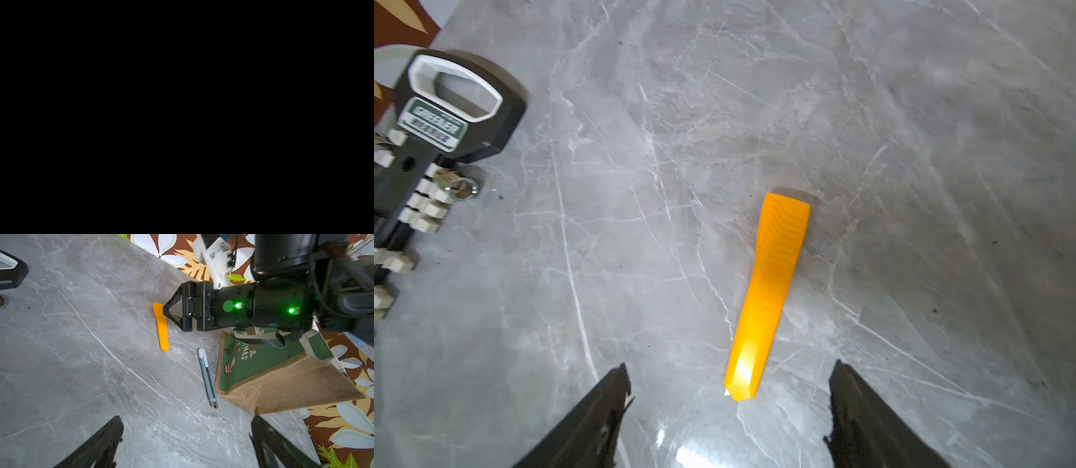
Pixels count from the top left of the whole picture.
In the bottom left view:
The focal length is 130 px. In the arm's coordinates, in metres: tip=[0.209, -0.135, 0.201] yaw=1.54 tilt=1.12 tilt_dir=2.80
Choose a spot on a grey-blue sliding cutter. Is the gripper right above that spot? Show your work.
Grey-blue sliding cutter: pixel (208, 378)
Where the gripper would land: (128, 432)
Gap right in the image ≈ 0.188 m
Gap up in the image ≈ 0.128 m
Image right, in the arm's axes = (cos(yaw), sin(yaw)) = (cos(1.54), sin(1.54)) = (0.031, 1.000)
Image up, in the arm's axes = (-sin(yaw), cos(yaw)) = (-1.000, 0.031)
Move = gap right * image right + gap up * image up = 0.188 * (0.031, 1.000) + 0.128 * (-1.000, 0.031) = (-0.122, 0.192) m
Target = tip + move = (0.209, -0.135) + (-0.122, 0.192) = (0.087, 0.057) m
Length of the move = sqrt((-0.122)^2 + 0.192^2) = 0.227 m
Lined up (within 0.02 m)? 0.227 >= 0.02, so no
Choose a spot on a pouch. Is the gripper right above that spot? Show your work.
Pouch: pixel (252, 371)
Where the gripper would land: (128, 432)
Gap right in the image ≈ 0.226 m
Gap up in the image ≈ 0.113 m
Image right, in the arm's axes = (cos(yaw), sin(yaw)) = (cos(1.54), sin(1.54)) = (0.031, 1.000)
Image up, in the arm's axes = (-sin(yaw), cos(yaw)) = (-1.000, 0.031)
Move = gap right * image right + gap up * image up = 0.226 * (0.031, 1.000) + 0.113 * (-1.000, 0.031) = (-0.106, 0.230) m
Target = tip + move = (0.209, -0.135) + (-0.106, 0.230) = (0.103, 0.095) m
Length of the move = sqrt((-0.106)^2 + 0.230^2) = 0.253 m
Lined up (within 0.02 m)? 0.253 >= 0.02, so no
